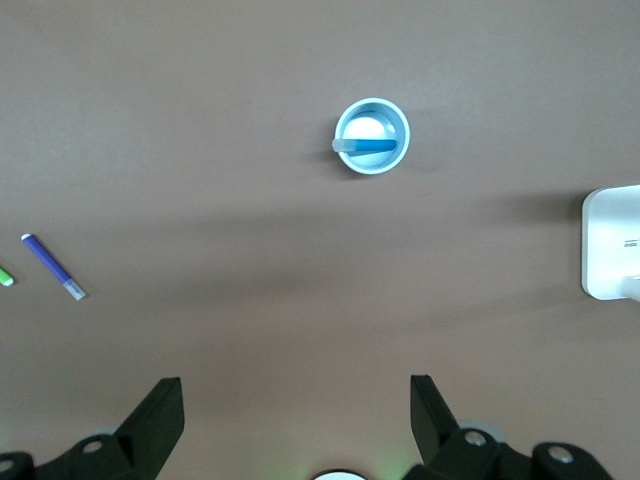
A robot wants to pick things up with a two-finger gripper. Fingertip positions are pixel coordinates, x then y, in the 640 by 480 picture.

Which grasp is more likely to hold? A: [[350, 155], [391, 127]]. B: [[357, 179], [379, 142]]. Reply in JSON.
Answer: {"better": "B", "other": "too_narrow"}

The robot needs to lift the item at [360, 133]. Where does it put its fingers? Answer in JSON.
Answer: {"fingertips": [[363, 96], [410, 149]]}

